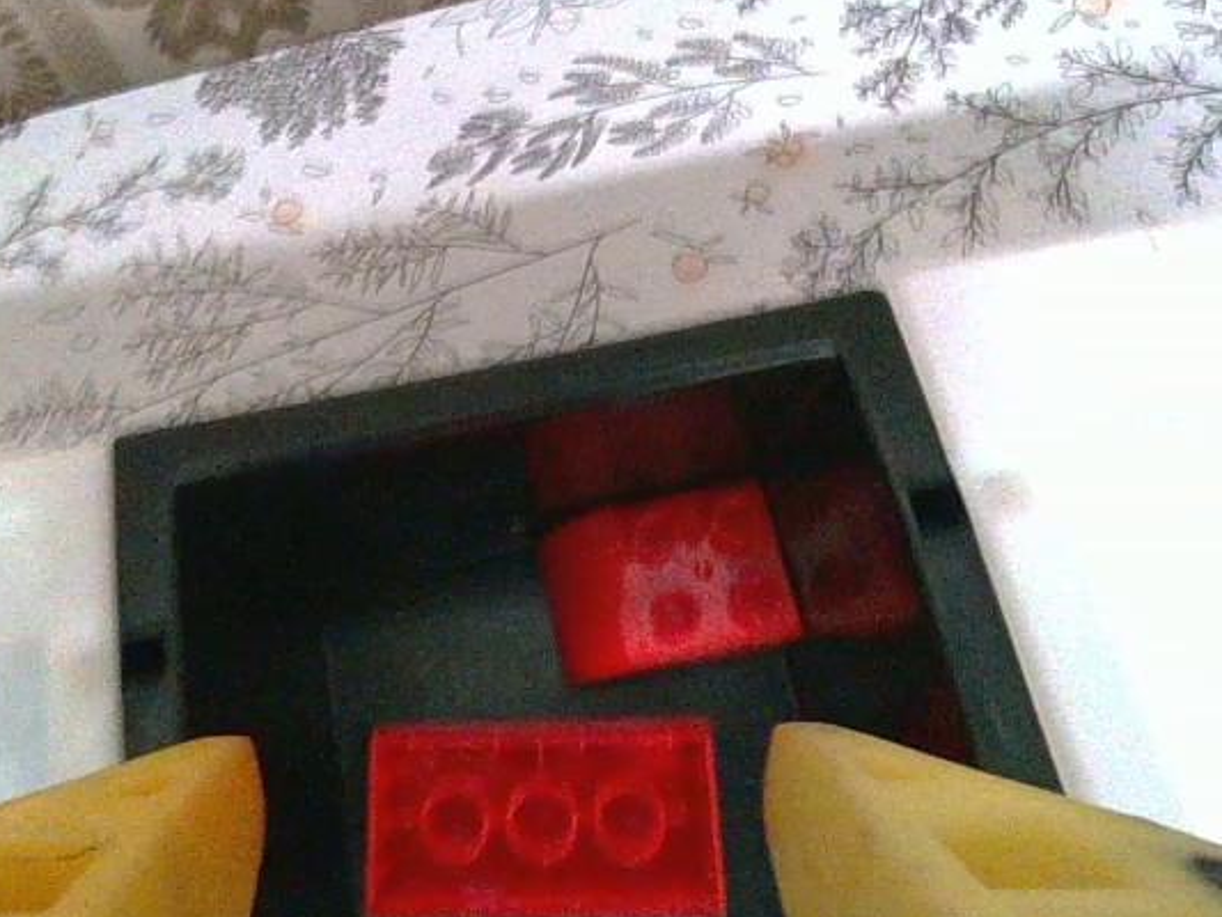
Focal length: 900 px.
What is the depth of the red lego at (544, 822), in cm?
15.7
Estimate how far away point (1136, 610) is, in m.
0.187
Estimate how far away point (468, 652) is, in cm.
19.5
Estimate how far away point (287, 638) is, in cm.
17.3
